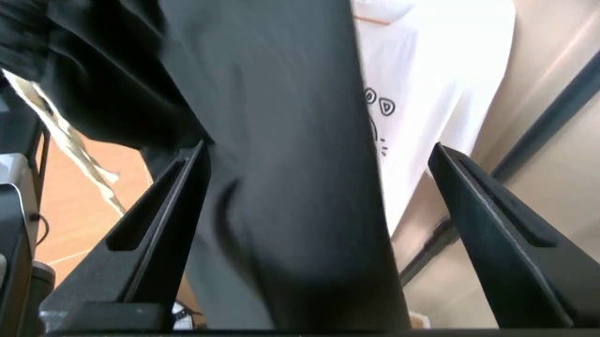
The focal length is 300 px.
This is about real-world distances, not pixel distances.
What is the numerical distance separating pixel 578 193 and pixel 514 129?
14.3cm

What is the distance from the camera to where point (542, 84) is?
1.576 ft

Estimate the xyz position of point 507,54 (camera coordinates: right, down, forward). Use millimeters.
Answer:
(314, -171, 444)

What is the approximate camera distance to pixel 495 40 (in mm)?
436

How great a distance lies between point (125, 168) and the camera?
1.433 meters

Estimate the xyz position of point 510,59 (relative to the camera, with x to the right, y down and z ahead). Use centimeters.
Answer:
(35.4, -18.3, 49.4)

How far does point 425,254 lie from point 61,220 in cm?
145.9

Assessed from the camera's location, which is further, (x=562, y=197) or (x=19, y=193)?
(x=562, y=197)

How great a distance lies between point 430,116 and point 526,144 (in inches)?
10.77

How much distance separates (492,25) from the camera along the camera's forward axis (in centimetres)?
42.4

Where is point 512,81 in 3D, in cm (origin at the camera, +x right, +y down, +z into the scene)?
(37.1, -15.1, 51.4)

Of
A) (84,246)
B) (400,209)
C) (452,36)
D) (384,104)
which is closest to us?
(452,36)

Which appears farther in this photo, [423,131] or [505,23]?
[423,131]

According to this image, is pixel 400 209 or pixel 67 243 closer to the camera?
pixel 400 209

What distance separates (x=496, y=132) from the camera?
58.4 cm

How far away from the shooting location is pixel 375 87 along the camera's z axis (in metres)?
0.544

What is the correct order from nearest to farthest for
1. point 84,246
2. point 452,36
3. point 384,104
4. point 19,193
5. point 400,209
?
point 19,193, point 452,36, point 384,104, point 400,209, point 84,246

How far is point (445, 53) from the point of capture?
46.6 cm

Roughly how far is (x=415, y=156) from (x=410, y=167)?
3.2 cm

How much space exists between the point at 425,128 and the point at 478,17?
0.204m

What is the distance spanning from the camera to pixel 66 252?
3.932 feet

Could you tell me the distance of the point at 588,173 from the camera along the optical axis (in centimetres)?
45.2

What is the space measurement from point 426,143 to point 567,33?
0.261 meters
